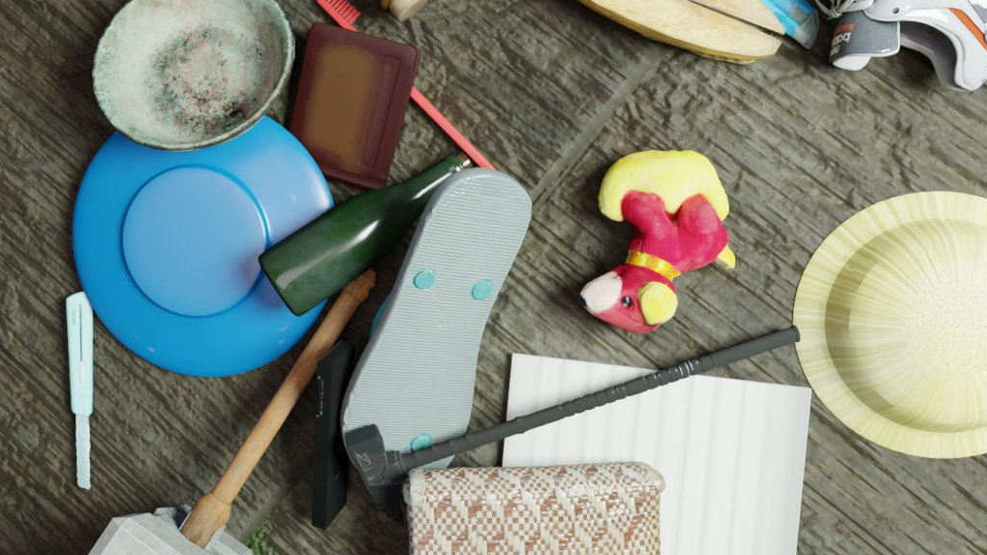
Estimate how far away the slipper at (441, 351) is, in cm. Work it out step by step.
Edge pixels: (477, 168), (376, 495)
Physical span across the view ≈ 24.6 cm
Span in pixels = √((477 − 376)² + (495 − 168)²) = 342 px
Focal length ≈ 890 px
Depth = focal length × physical span ÷ span in pixels = 890 × 24.6 ÷ 342 = 64.0 cm
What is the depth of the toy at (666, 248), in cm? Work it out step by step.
Edge pixels: (651, 149), (650, 331)
Physical span across the view ≈ 12.9 cm
Span in pixels = √((651 − 650)² + (331 − 149)²) = 182 px
Depth = focal length × physical span ÷ span in pixels = 890 × 12.9 ÷ 182 = 63.1 cm
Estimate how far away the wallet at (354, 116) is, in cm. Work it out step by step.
Edge pixels: (367, 34), (329, 179)
Physical span across the view ≈ 11.5 cm
Span in pixels = √((367 − 329)² + (179 − 34)²) = 150 px
Depth = focal length × physical span ÷ span in pixels = 890 × 11.5 ÷ 150 = 68.2 cm
